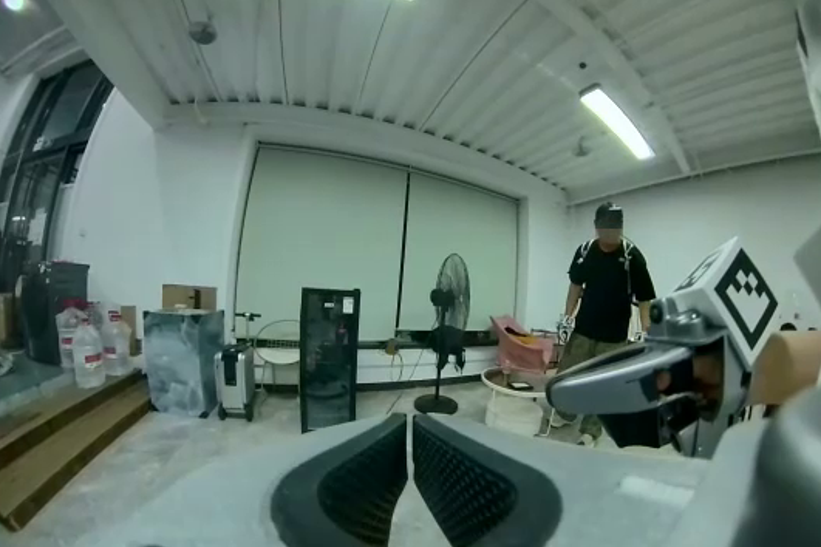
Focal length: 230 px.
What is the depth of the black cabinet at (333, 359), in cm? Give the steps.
True span ≈ 38.5 cm
Opposite edges: (300, 359), (358, 360)
Apparent span = √((358 - 300)² + (360 - 359)²) = 58 px
Depth = focal length × true span / apparent span = 230 × 38.5 / 58 = 152.7 cm
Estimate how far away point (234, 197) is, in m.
1.830
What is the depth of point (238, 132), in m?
1.767
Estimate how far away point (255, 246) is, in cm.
211.5
